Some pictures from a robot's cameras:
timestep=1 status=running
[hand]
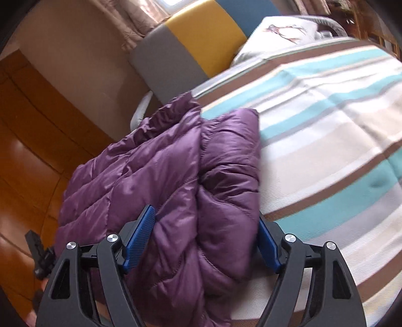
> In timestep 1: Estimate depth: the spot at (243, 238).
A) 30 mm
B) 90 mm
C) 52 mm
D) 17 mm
B
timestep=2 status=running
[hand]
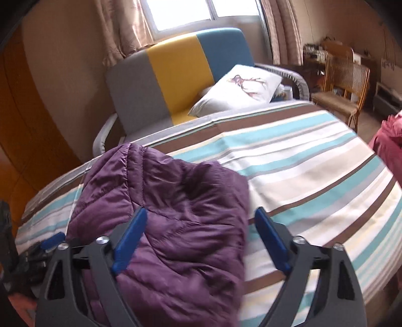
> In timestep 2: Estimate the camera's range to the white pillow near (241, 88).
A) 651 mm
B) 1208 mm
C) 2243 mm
A
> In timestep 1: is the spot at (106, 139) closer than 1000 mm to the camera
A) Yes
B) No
B
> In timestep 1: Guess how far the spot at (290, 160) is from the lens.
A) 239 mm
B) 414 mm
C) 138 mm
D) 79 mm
C
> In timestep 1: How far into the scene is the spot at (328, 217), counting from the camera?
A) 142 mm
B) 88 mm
B
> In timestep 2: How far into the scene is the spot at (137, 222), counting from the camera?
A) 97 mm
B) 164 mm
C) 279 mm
A
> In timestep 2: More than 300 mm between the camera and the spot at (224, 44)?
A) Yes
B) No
A
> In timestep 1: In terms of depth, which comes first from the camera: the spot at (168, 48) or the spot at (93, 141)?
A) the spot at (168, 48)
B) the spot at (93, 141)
A
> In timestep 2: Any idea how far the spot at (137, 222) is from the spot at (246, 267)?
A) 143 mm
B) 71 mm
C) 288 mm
A
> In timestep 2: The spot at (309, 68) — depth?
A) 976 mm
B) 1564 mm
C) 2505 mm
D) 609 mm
A
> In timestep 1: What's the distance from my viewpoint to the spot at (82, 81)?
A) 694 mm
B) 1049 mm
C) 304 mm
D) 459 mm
B
